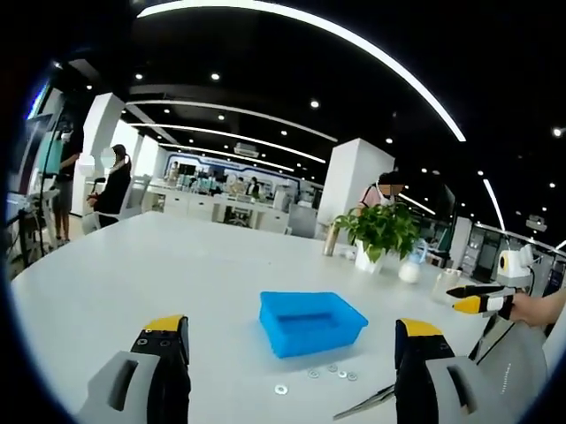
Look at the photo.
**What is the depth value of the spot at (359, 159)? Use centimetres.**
Somewhere near 294.8 centimetres.

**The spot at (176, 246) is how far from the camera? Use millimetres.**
The depth is 542 millimetres.

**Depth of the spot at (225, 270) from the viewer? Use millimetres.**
Maybe 485 millimetres.

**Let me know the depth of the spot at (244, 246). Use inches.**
30.0 inches or so.

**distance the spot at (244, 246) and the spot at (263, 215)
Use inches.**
86.7 inches or so.

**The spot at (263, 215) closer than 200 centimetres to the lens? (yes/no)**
No.

